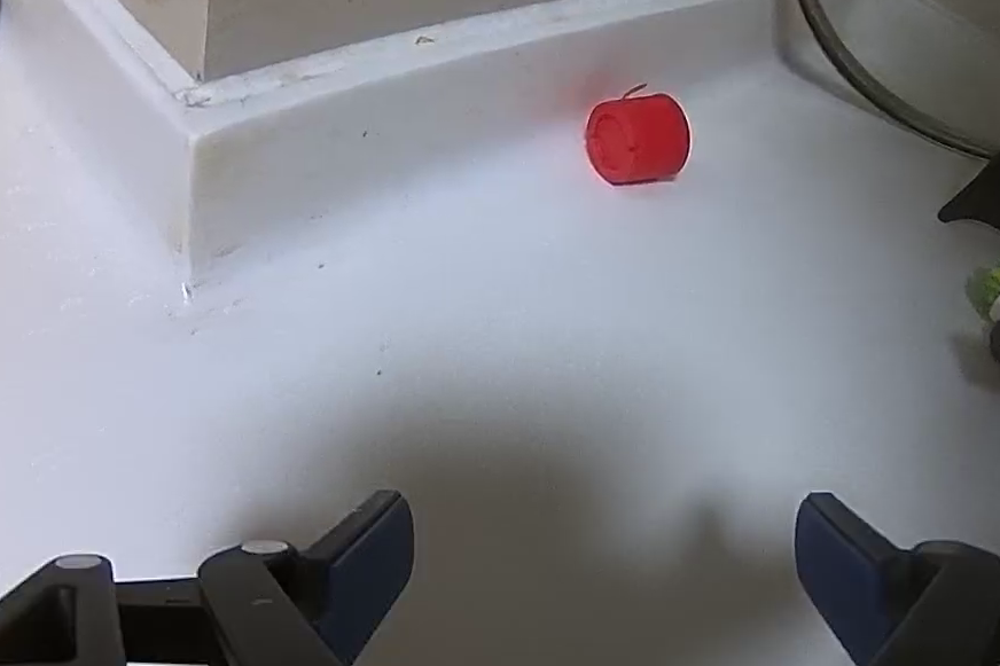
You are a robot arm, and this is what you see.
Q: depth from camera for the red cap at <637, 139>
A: 32.4 cm
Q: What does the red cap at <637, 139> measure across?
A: 4.3 cm
